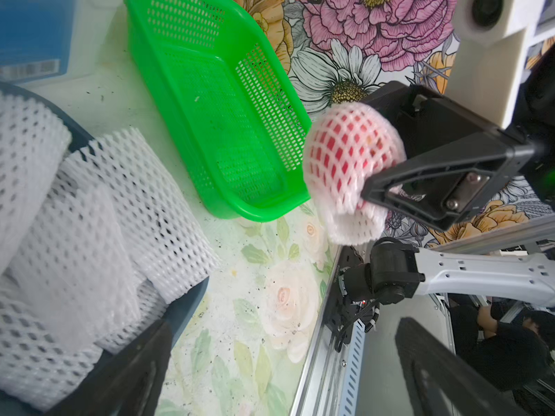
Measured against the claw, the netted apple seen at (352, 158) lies right.
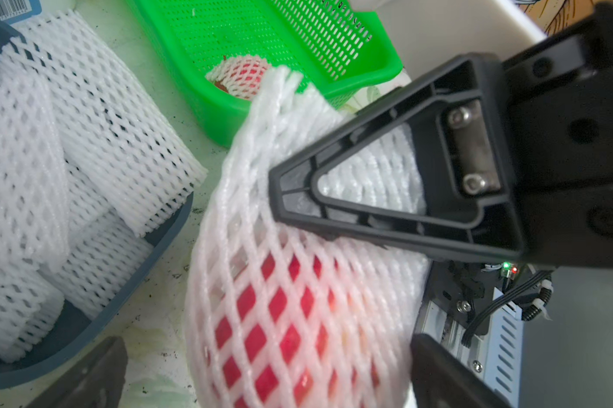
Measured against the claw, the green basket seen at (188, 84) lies left.
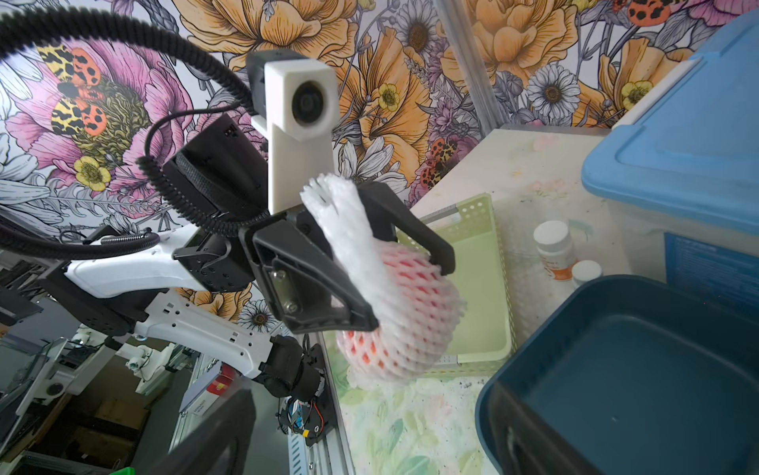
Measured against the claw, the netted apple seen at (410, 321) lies right.
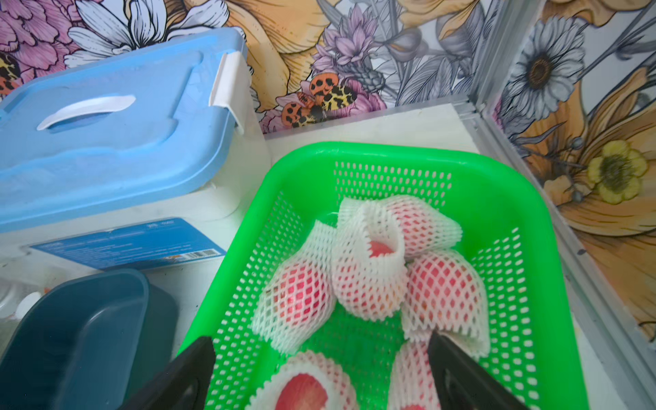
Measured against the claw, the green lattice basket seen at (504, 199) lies right.
